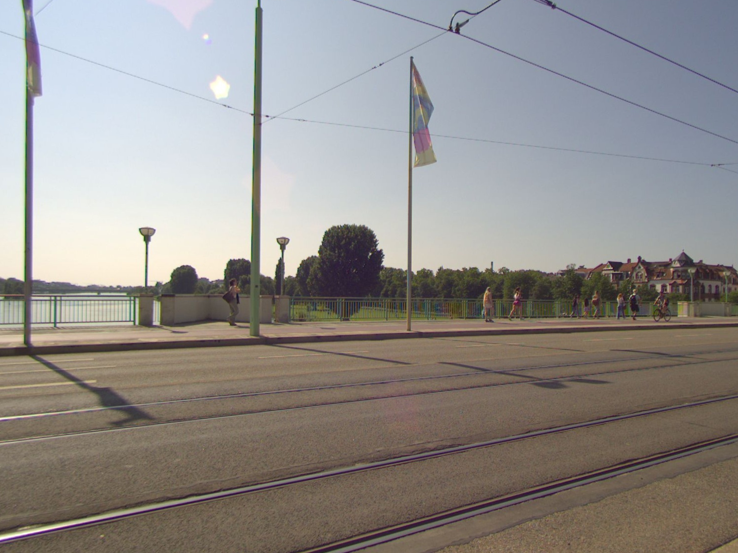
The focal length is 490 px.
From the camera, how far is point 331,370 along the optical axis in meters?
8.17

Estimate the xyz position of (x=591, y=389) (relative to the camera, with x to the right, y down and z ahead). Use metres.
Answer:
(3.13, 1.54, 6.97)

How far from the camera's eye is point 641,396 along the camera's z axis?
6561mm

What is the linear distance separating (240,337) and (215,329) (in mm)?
1578

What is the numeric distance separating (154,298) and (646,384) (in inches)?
642

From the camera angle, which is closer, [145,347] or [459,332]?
[145,347]

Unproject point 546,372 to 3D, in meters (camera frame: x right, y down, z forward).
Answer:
(3.06, 1.60, 8.49)

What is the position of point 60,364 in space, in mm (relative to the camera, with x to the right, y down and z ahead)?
(-5992, 1653, 9223)

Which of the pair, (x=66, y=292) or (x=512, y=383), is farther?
(x=66, y=292)

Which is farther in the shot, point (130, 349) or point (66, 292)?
point (66, 292)

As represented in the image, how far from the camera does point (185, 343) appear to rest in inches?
532

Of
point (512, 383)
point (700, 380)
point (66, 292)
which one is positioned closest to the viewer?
point (512, 383)

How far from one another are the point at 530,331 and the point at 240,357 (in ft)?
41.5

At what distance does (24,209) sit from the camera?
11948 mm

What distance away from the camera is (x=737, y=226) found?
3254 cm

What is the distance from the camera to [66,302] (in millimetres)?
16386

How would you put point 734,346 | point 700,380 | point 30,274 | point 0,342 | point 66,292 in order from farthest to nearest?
point 66,292 > point 734,346 > point 30,274 > point 0,342 > point 700,380

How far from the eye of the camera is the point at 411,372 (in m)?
8.06

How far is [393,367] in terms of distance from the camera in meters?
8.61

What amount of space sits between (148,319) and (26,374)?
9.81 meters

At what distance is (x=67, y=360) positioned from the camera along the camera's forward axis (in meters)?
9.81

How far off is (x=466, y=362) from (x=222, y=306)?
13.8 metres

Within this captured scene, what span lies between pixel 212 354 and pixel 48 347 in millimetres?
4413
